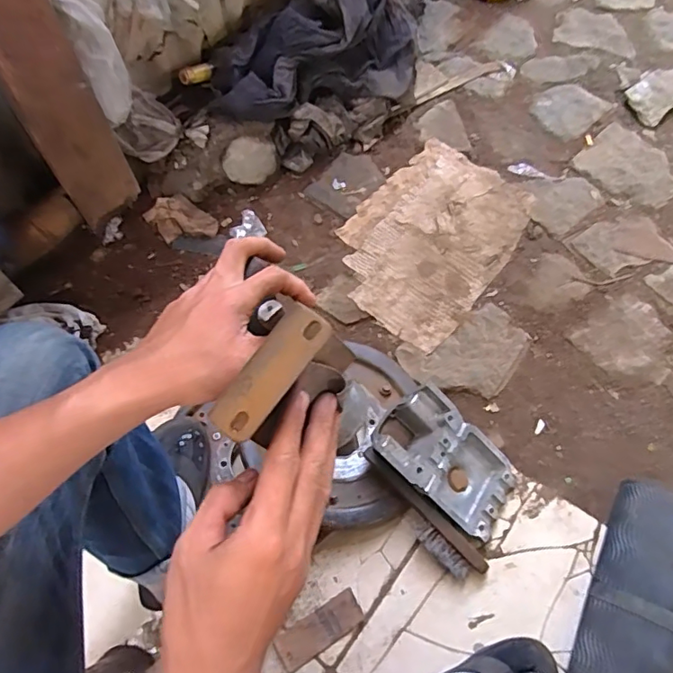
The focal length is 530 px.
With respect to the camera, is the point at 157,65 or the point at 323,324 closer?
the point at 323,324

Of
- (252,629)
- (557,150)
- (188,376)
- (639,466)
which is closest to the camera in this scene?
(252,629)

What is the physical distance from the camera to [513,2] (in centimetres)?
139.0

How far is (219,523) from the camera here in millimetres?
300

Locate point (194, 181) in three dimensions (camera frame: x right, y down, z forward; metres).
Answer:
(-0.272, -0.298, 1.018)

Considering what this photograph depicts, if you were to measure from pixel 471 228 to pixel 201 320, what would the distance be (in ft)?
2.64

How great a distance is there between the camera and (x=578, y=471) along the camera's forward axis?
2.786ft

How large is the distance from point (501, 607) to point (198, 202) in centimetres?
88.0

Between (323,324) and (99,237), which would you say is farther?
(99,237)

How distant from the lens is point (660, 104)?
1180 millimetres

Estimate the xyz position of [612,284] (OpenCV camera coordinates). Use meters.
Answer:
(0.517, -0.097, 0.994)

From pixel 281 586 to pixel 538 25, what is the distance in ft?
4.90

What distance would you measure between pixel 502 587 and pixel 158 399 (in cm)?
65.3

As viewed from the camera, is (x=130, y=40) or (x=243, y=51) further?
(x=243, y=51)

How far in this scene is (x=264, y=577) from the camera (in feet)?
0.91

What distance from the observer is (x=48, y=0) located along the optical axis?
695 millimetres

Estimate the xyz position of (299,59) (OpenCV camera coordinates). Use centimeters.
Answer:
(-7.1, -52.5, 100.6)

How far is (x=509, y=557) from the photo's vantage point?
79.2cm

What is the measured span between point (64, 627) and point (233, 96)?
88.8cm

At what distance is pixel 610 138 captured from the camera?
3.723 feet

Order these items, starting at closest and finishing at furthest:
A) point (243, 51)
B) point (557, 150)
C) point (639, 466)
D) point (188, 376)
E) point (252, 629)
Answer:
point (252, 629) < point (188, 376) < point (639, 466) < point (243, 51) < point (557, 150)

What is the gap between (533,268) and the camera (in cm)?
100.9

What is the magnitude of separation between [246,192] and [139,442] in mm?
650
